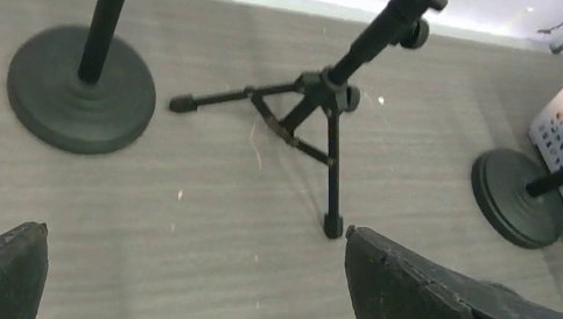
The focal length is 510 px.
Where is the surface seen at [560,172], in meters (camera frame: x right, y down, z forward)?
(0.266, 0.014, 0.532)

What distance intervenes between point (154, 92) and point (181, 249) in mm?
128

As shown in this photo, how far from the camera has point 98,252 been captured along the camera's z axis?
1.073 ft

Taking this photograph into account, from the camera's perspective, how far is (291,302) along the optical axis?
384 millimetres

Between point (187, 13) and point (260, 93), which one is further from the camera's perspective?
point (187, 13)

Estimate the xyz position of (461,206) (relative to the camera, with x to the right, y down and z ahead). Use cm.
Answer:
(17.5, 4.8, 53.1)

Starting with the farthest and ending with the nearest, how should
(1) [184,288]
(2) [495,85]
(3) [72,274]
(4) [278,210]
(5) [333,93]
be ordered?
(2) [495,85]
(4) [278,210]
(5) [333,93]
(1) [184,288]
(3) [72,274]

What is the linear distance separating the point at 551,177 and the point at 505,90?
17.2cm

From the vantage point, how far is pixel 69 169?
343 millimetres

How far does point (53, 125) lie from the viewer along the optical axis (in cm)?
33.6

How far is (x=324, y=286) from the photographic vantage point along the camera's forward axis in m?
0.41

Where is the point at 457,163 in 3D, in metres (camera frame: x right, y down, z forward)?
(0.181, 0.005, 0.560)

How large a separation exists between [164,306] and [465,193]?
0.34 metres

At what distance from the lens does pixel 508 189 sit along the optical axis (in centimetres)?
55.1

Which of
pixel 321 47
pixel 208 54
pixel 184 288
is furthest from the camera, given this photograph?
pixel 321 47

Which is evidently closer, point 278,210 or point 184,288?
point 184,288

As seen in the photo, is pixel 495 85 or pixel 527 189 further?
pixel 495 85

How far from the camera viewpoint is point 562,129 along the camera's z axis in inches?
23.70

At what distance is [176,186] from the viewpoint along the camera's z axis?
0.38 meters

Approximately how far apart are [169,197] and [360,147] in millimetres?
207

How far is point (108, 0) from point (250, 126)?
18.2 centimetres

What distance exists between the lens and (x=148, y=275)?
0.34 metres

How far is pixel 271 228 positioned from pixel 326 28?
0.26 metres
